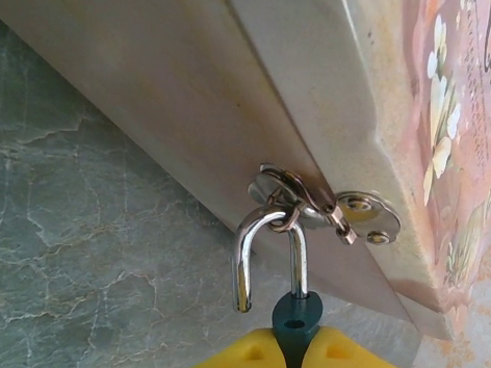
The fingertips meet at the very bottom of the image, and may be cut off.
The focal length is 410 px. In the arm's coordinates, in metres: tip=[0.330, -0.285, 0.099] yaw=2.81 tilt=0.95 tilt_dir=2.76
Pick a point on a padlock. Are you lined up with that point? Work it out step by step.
Padlock: pixel (295, 315)
Where the gripper would land if lowered vertically: (92, 243)
Offset right in the image: about 0.001 m
Offset up in the image: about 0.011 m (measured parallel to the ground, though from here the point appears below the landing spot)
Image right, in the arm's axes = (cos(yaw), sin(yaw)) = (cos(2.81), sin(2.81)) = (-0.946, 0.326)
Image up, in the arm's axes = (-sin(yaw), cos(yaw)) = (-0.326, -0.946)
Move = offset right * image right + offset up * image up = 0.001 * (-0.946, 0.326) + 0.011 * (-0.326, -0.946) = (-0.005, -0.010) m
Goal = tip + move = (0.330, -0.285) + (-0.005, -0.010) = (0.325, -0.295) m
Distance to move = sqrt((-0.005)^2 + (-0.010)^2) = 0.011 m
Lined up (within 0.02 m)? 0.011 < 0.02, so yes
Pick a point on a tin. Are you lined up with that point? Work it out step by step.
Tin: pixel (273, 59)
Where the gripper would land if lowered vertically: (92, 243)
Offset right in the image: about -0.006 m (measured parallel to the ground, though from here the point appears right of the landing spot)
Offset up in the image: about 0.066 m
Image right, in the arm's axes = (cos(yaw), sin(yaw)) = (cos(2.81), sin(2.81)) = (-0.946, 0.326)
Image up, in the arm's axes = (-sin(yaw), cos(yaw)) = (-0.326, -0.946)
Move = offset right * image right + offset up * image up = -0.006 * (-0.946, 0.326) + 0.066 * (-0.326, -0.946) = (-0.016, -0.064) m
Goal = tip + move = (0.330, -0.285) + (-0.016, -0.064) = (0.314, -0.349) m
Distance to move = sqrt((-0.016)^2 + (-0.064)^2) = 0.066 m
Lined up (within 0.02 m)? 0.066 >= 0.02, so no
